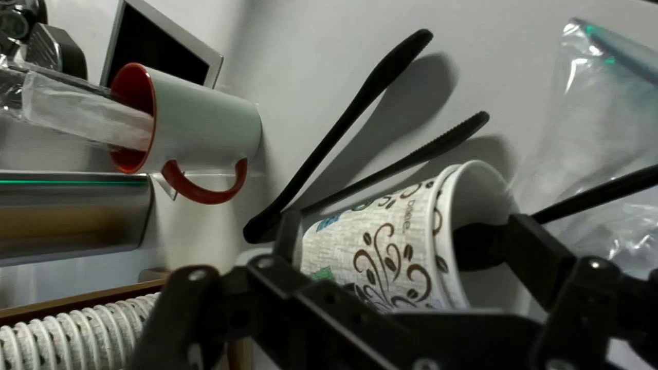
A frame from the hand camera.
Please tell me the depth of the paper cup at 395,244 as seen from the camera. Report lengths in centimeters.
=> 18.5 cm from the camera.
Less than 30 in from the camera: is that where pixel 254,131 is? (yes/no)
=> yes
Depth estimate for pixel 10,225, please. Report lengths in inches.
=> I'd estimate 15.7 in.
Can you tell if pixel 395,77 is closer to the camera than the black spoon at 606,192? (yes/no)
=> no
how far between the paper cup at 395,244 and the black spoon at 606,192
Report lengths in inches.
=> The distance is about 4.4 in.
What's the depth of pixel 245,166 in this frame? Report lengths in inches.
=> 14.0 in or so.
